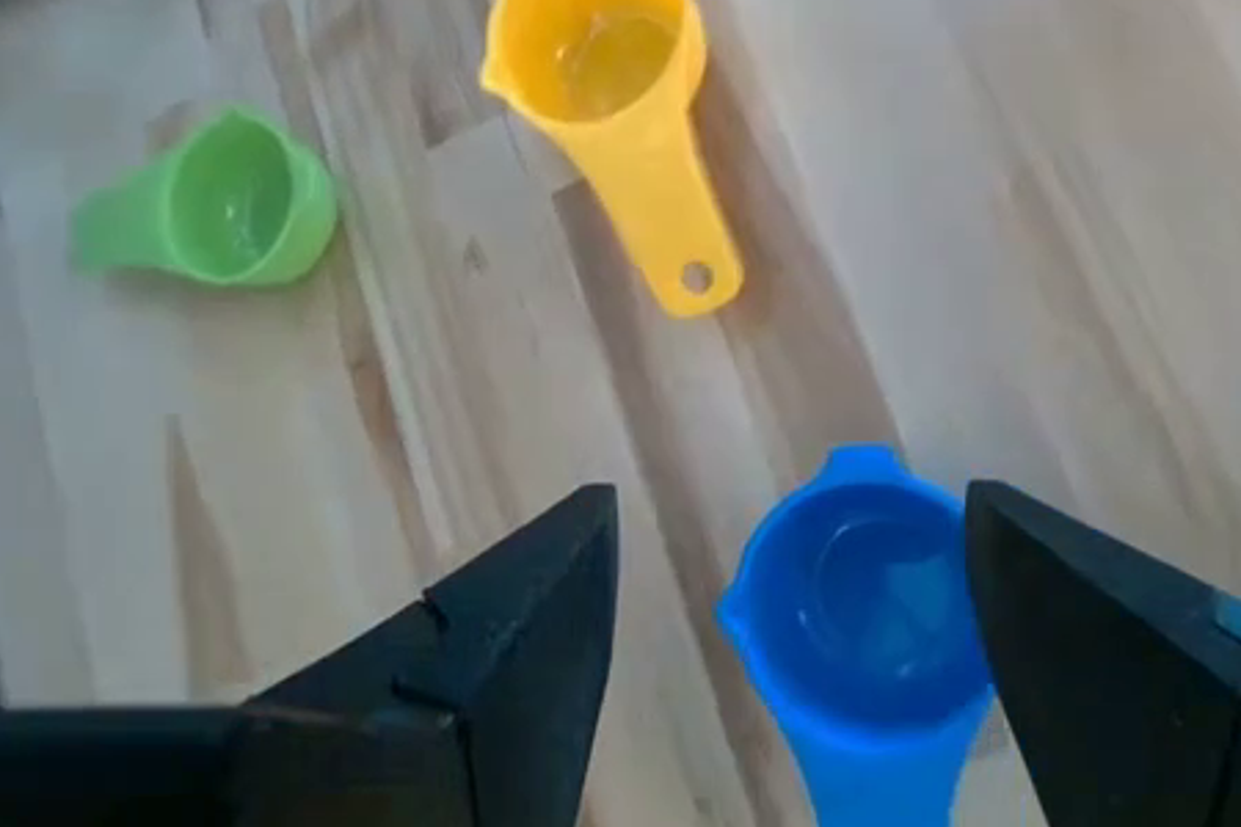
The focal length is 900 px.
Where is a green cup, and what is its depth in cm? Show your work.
Pixel: (219, 213)
Edge pixels: (204, 125), (204, 282)
Apparent size = 282 - 125 = 157 px
Actual size ≈ 6.1 cm
Depth = focal length * actual size / apparent size = 900 * 6.1 / 157 = 35.0 cm
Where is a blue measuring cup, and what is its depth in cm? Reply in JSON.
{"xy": [845, 607], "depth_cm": 28.7}
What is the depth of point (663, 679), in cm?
30.5
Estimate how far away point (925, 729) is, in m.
0.24
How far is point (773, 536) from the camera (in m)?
0.26
